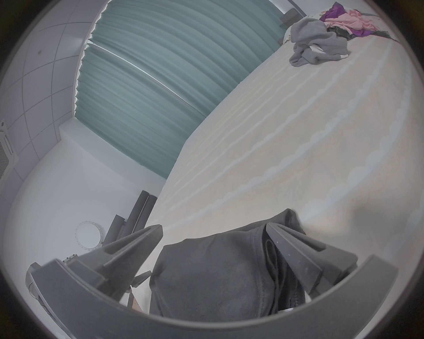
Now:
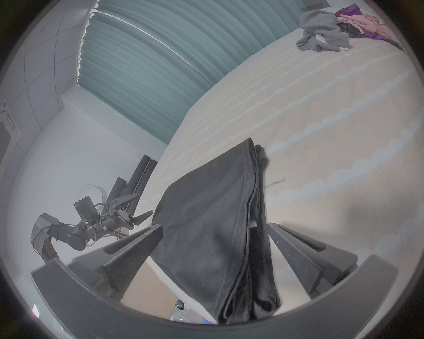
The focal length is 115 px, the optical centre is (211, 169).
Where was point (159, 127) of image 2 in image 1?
[156, 162]
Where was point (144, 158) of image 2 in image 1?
[142, 193]
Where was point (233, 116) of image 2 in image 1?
[238, 154]
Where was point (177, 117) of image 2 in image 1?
[173, 151]
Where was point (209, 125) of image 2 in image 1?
[209, 164]
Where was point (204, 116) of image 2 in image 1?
[202, 152]
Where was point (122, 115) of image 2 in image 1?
[119, 150]
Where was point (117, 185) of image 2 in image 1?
[115, 223]
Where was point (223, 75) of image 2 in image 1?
[215, 105]
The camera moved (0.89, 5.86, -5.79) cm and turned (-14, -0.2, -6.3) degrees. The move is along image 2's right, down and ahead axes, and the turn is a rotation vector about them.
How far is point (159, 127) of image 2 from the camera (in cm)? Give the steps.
In image 1: (156, 162)
Lens distortion: too large to triangulate
Estimated depth ~ 207.8 cm
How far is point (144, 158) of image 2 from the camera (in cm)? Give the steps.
In image 1: (142, 193)
Lens distortion: too large to triangulate
Estimated depth ~ 204.9 cm
